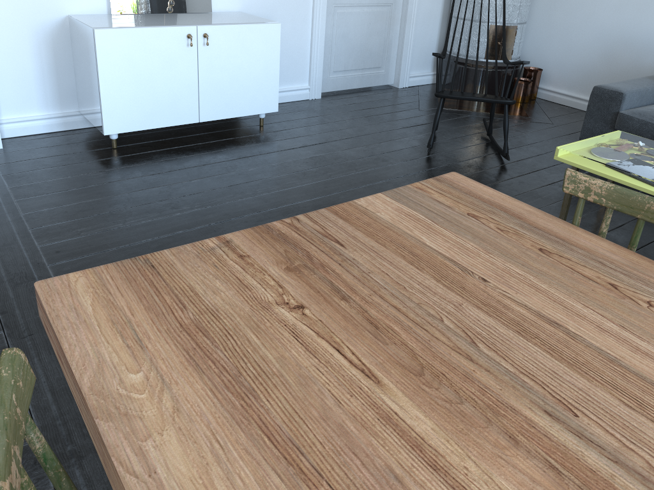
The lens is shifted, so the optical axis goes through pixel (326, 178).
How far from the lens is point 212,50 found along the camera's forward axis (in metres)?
3.52

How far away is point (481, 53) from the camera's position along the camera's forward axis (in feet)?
16.7

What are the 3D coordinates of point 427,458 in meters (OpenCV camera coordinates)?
(0.12, 0.33, 0.65)

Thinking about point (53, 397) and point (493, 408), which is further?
point (53, 397)

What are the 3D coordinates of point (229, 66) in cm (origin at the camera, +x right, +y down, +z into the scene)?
(-63, -72, 363)

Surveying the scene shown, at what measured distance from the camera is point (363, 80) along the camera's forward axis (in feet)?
17.0

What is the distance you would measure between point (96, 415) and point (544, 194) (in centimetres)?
297

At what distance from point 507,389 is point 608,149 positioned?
35.4 feet

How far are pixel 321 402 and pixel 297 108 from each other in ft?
12.8

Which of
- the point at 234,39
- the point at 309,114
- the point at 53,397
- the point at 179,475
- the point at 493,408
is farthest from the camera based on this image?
the point at 309,114

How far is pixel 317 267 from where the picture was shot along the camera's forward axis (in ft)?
3.35

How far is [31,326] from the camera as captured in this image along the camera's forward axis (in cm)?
188

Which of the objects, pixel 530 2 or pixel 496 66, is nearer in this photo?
pixel 496 66

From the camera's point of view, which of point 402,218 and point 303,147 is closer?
point 402,218

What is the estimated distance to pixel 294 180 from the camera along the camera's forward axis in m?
3.17

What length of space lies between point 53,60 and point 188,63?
86 cm

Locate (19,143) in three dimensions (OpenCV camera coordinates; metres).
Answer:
(-1.87, -0.21, 3.42)

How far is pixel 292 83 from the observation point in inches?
183

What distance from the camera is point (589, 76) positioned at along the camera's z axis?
4.96 m

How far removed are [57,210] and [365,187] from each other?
157 centimetres

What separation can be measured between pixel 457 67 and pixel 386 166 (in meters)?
2.18

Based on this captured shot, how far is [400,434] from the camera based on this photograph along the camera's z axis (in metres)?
0.68

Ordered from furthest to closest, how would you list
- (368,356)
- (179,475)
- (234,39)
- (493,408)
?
(234,39) → (368,356) → (493,408) → (179,475)
